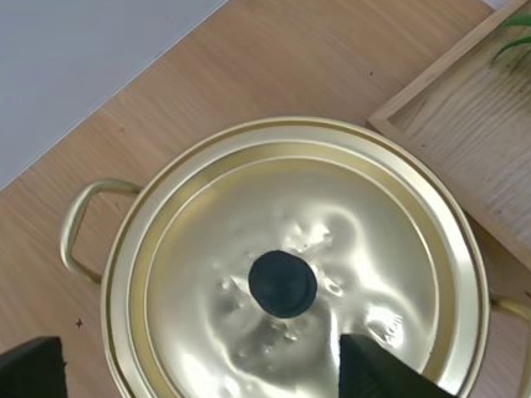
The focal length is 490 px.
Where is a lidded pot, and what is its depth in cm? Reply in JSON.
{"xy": [220, 249], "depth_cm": 22.4}
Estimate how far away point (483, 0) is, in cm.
31.8
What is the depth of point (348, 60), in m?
0.323
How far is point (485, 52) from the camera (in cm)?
29.7
